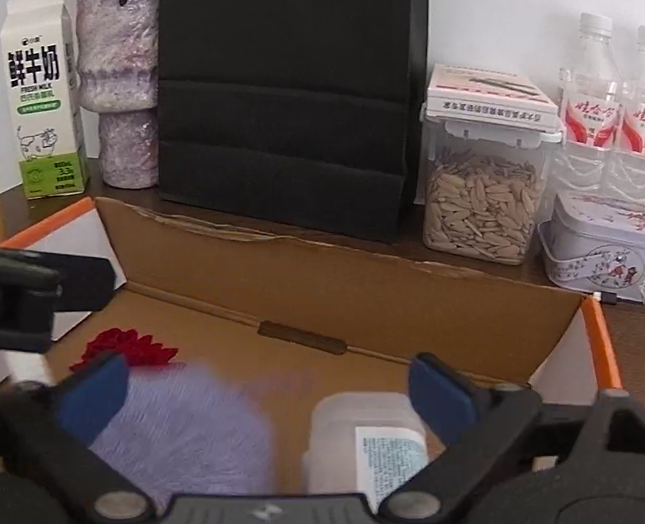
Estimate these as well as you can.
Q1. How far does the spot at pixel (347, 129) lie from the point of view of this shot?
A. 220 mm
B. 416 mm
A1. B

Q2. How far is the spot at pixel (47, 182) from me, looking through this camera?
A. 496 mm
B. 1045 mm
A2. A

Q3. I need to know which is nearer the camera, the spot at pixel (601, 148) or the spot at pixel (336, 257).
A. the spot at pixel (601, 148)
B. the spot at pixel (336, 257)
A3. B

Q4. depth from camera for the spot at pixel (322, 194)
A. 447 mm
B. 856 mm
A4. A

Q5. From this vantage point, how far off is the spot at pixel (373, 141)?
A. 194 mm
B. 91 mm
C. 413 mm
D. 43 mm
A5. C

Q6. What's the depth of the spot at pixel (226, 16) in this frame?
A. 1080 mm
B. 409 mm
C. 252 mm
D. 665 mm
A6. B

